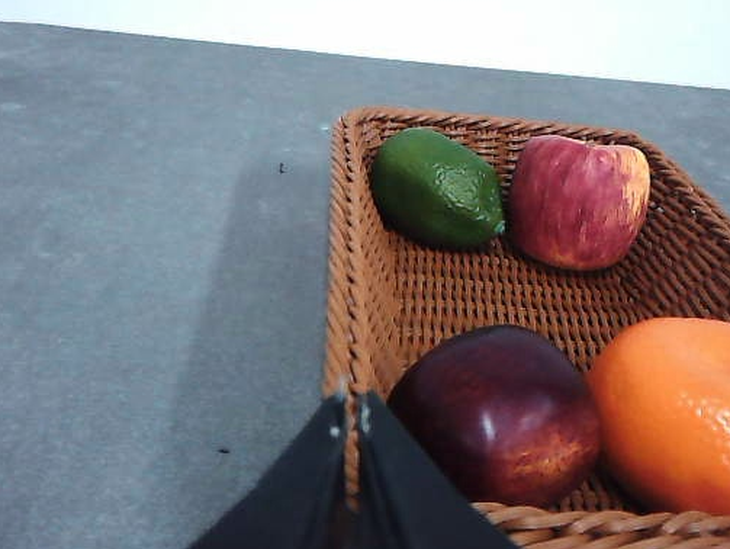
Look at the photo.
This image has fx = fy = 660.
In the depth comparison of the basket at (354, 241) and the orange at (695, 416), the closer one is the orange.
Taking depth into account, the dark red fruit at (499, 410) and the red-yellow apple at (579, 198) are 6.5in apart.
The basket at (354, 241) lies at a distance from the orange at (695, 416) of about 5.4in.
